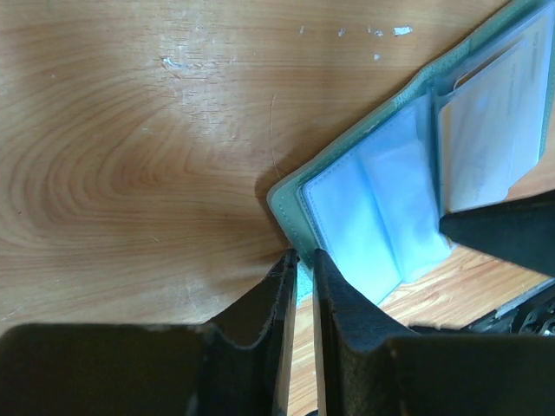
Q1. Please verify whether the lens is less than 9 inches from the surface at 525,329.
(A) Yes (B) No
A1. B

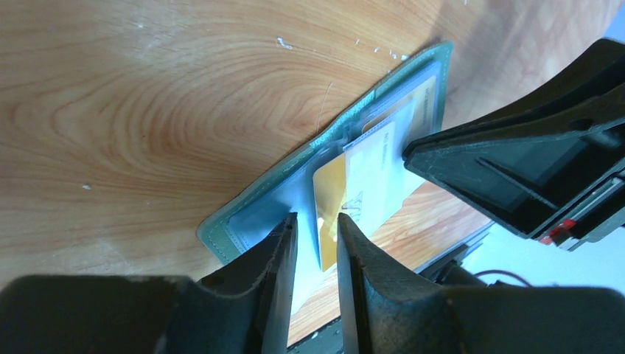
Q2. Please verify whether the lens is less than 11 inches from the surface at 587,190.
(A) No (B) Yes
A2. B

